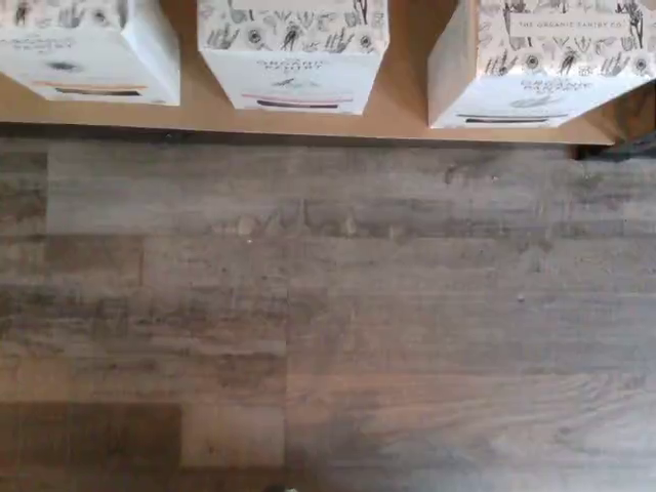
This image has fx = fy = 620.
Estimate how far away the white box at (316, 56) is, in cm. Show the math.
Actual size ≈ 11.8 cm
Edges: (204, 56), (382, 56)
Size in pixels = 382 − 204 = 178 px
Depth = focal length × actual size ÷ size in pixels = 620 × 11.8 ÷ 178 = 41.1 cm
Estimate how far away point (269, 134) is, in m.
0.645
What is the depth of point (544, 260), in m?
0.659
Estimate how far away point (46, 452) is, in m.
0.637
